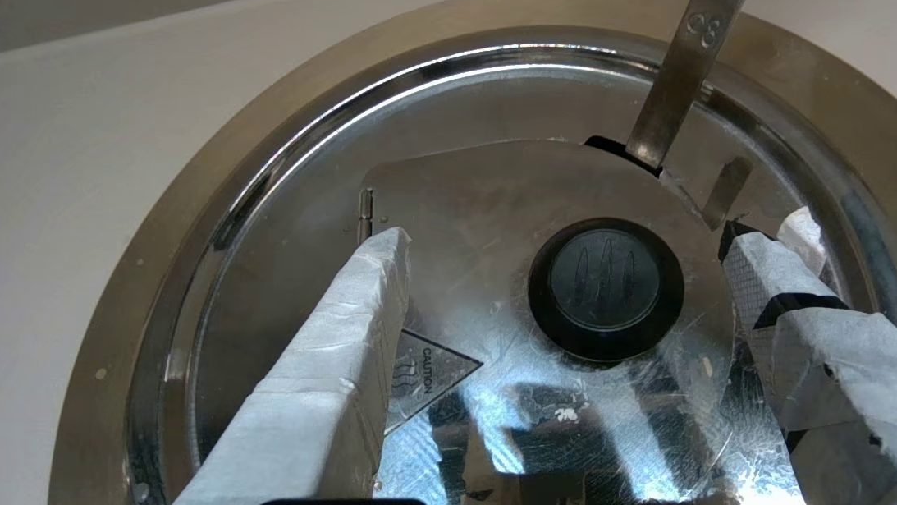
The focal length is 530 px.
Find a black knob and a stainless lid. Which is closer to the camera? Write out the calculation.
Black knob: at (605, 286), depth ≈ 14.8 cm
Stainless lid: at (490, 188), depth ≈ 17.3 cm
Compare the depths: 14.8 < 17.3
Answer: black knob
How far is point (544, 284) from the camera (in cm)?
15.2
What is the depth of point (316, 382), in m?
0.08
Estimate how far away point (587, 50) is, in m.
0.20
